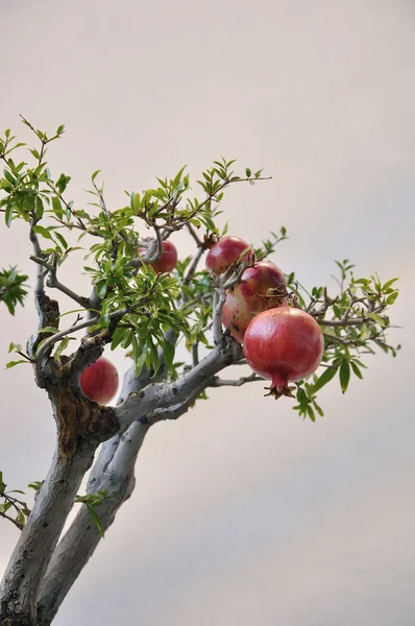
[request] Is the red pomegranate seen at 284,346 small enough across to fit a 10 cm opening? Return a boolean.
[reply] True
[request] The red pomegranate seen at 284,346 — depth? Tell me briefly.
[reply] Roughly 96 cm from the viewpoint.
